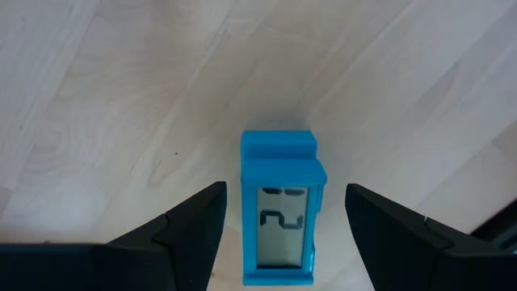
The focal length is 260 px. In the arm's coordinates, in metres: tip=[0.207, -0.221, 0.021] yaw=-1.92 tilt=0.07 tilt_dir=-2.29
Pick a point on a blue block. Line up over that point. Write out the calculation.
Blue block: pixel (282, 208)
Spot straight below the gripper: (285, 193)
Gap right in the image ≈ 0.000 m
Gap up in the image ≈ -0.008 m
Image right, in the arm's axes = (cos(yaw), sin(yaw)) = (cos(-1.92), sin(-1.92)) = (-0.342, -0.940)
Image up, in the arm's axes = (-sin(yaw), cos(yaw)) = (0.940, -0.342)
Move = gap right × image right + gap up × image up = 0.000 × (-0.342, -0.940) + (-0.008) × (0.940, -0.342) = (-0.008, 0.003) m
Target = tip + move = (0.207, -0.221) + (-0.008, 0.003) = (0.199, -0.218) m
Distance to move = √((-0.008)² + 0.003²) = 0.009 m
Lined up already (within 0.02 m)? 0.009 < 0.02, so yes
